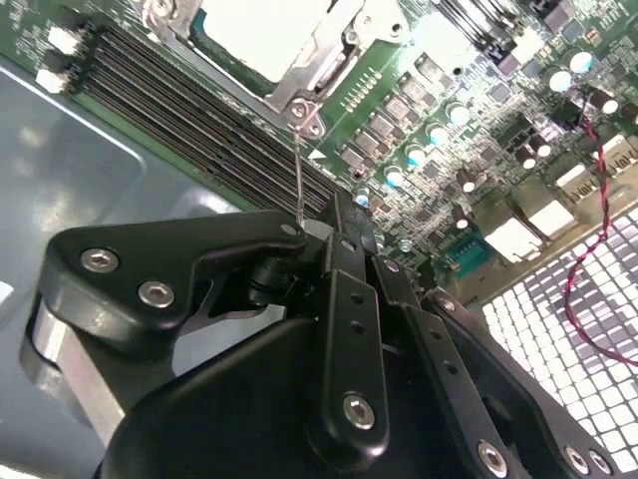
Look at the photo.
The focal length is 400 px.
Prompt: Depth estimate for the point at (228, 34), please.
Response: about 16.4 cm

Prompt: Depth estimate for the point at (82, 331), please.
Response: about 6.9 cm

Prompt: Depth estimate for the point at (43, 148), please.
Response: about 19.6 cm

